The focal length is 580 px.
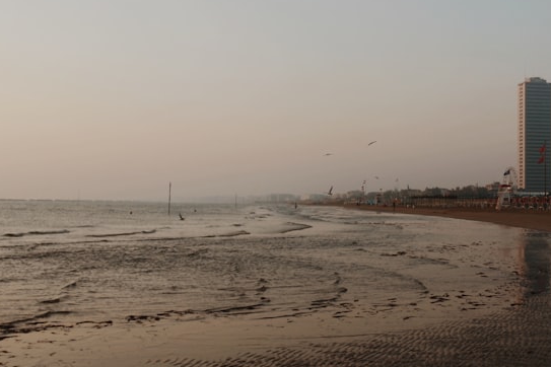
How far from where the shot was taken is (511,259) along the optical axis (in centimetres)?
2873

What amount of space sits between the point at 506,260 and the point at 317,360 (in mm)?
21051

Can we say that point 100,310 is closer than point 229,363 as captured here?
No

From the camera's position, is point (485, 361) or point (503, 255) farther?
point (503, 255)

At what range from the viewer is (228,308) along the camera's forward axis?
53.0 feet

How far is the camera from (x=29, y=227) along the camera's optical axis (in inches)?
2638

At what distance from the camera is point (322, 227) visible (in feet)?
227

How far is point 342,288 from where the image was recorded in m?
19.5

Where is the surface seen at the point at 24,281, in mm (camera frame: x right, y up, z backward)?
(-8956, -3593, -22503)

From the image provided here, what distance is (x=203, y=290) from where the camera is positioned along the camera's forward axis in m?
19.7

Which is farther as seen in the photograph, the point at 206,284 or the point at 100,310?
the point at 206,284

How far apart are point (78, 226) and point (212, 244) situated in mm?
35604

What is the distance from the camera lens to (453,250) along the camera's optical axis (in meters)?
34.4

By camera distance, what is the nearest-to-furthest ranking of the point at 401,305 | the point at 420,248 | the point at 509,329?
the point at 509,329, the point at 401,305, the point at 420,248

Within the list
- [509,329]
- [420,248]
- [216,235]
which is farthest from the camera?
[216,235]

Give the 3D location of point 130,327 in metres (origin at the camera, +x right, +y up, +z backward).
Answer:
(-3.29, -3.36, -13.96)

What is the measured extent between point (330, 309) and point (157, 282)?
28.2ft

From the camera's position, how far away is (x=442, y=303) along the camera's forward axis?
16.0 metres

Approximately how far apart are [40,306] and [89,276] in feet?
23.2

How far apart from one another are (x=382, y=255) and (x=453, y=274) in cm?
888

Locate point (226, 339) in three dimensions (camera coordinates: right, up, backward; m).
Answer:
(-0.98, -3.27, -12.35)

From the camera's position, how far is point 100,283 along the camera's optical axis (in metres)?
22.0

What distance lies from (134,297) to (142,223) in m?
63.9
